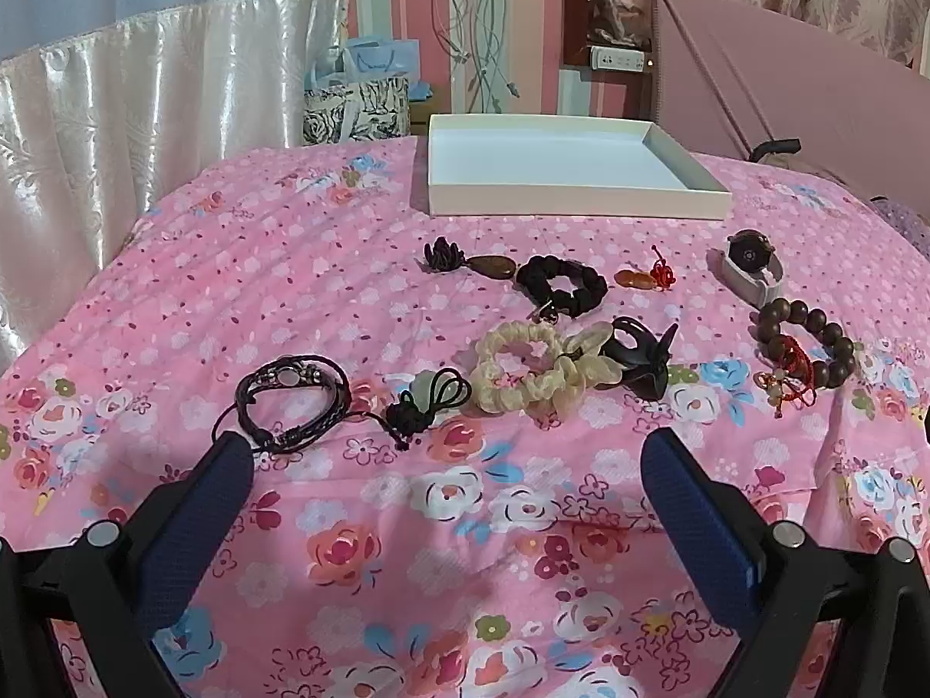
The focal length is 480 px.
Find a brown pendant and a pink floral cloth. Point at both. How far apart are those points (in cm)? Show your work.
Brown pendant: at (493, 266), depth ≈ 37.9 cm
Pink floral cloth: at (480, 608), depth ≈ 17.4 cm
Offset across the image ≈ 16.3 cm
Depth offset = 37.9 − 17.4 = 20.5 cm
Total distance = √(offset across the image² + depth offset²) = √(16.3² + 20.5²) = 26.2 cm
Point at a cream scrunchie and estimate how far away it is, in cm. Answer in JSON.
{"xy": [578, 362], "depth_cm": 25.1}
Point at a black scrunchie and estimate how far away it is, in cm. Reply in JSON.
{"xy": [535, 276], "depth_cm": 35.4}
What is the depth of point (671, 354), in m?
0.299
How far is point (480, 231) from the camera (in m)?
0.435
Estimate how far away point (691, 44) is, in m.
0.949
